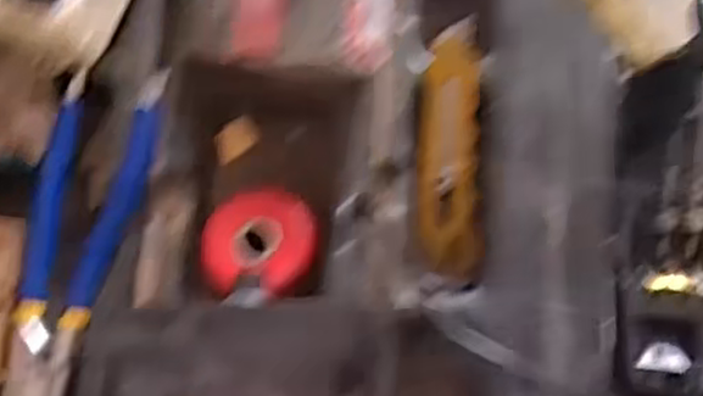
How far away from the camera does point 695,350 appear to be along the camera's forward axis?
3.896 ft

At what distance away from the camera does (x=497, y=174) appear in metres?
0.51

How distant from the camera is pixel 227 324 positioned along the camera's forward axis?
0.40 meters

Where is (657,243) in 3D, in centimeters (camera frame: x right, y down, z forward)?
(43.0, 6.4, 119.5)

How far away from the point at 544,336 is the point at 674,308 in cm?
79.7

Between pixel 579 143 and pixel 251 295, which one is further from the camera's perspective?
pixel 579 143

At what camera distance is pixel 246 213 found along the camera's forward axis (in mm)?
499

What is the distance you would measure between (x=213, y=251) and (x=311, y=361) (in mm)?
122

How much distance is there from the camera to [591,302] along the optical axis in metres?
0.55

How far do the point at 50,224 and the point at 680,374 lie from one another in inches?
37.93

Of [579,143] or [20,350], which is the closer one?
[20,350]

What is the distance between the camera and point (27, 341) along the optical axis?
45.9 centimetres

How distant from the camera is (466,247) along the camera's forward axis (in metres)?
0.51

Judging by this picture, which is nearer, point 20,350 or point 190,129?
point 20,350

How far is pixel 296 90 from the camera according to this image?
1.567ft

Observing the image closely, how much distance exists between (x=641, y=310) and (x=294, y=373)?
924 millimetres

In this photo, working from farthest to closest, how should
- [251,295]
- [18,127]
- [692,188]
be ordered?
1. [692,188]
2. [18,127]
3. [251,295]

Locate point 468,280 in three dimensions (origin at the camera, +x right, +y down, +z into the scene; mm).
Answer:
(68, 48, 504)

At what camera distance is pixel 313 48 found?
0.46 meters

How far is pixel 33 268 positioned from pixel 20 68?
0.11m

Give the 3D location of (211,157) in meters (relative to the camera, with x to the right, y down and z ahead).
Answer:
(-0.079, -0.024, 0.518)

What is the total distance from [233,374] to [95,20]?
0.20 meters

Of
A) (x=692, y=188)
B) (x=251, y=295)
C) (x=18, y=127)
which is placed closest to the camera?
(x=251, y=295)
